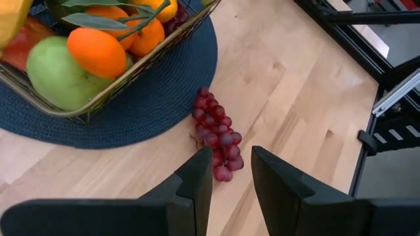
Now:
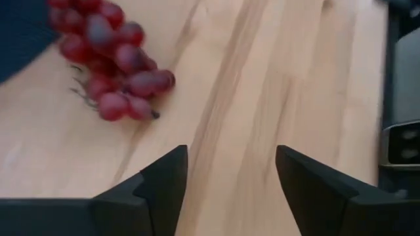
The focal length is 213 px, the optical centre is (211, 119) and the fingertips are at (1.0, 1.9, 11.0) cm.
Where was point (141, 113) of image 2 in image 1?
[229, 178]
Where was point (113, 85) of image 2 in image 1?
[220, 161]
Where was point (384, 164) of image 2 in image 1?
out of view
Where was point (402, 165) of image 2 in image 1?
out of view
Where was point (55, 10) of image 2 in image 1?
[198, 110]
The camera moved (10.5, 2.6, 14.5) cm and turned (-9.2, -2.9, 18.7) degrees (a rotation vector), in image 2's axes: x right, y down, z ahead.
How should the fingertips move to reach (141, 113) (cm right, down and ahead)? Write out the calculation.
Same point in image 1: (229, 178)
Lens distortion: small
With the camera's turn undone = (229, 178) rotated by (9.2, 2.9, -18.7) degrees = (251, 133)
Parallax in x = 251 - 141 = 110 px
Pixels from centre = 251 - 211 = 40 px
Depth = (focal length · move right - pixels from centre · move ahead) / parallax = (213 · 10.5 - 40 · 14.5) / 110 = (2236.5 - 580) / 110 = 1656.5 / 110 = 15.1 cm
Right of the camera = (x - centre x) · depth / focal length = (141 - 211) · 15.1 / 213 = -5.0 cm
Down from the camera = (y - centre y) · depth / focal length = (113 - 119) · 15.1 / 213 = -0.4 cm
Offset = (right, down, depth) - fingertips = (-5.0, -0.4, 15.1) - (1.0, 1.9, 11.0) = (-6.0, -2.3, 4.1) cm
Between the fingers? no
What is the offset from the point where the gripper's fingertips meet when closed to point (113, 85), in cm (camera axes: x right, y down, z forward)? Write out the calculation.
Same point in image 1: (220, 161)
Lens distortion: small
With the camera's turn undone = (220, 161) rotated by (9.2, 2.9, -18.7) degrees = (238, 120)
Parallax in x = 238 - 113 = 125 px
Pixels from centre = 238 - 211 = 27 px
Depth = (focal length · move right - pixels from centre · move ahead) / parallax = (213 · 10.5 - 27 · 14.5) / 125 = (2236.5 - 391.5) / 125 = 1845 / 125 = 14.8 cm
Right of the camera = (x - centre x) · depth / focal length = (113 - 211) · 14.8 / 213 = -6.8 cm
Down from the camera = (y - centre y) · depth / focal length = (85 - 119) · 14.8 / 213 = -2.4 cm
Offset = (right, down, depth) - fingertips = (-6.8, -2.4, 14.8) - (1.0, 1.9, 11.0) = (-7.8, -4.3, 3.8) cm
Between the fingers? no
